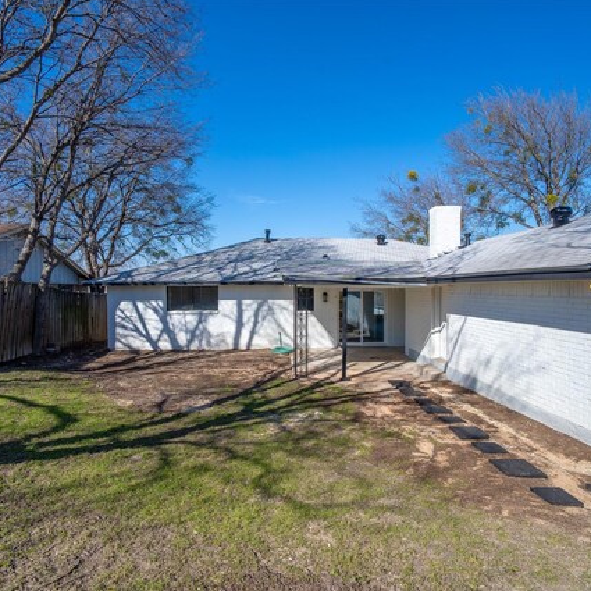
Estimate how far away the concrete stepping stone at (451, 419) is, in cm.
682.0
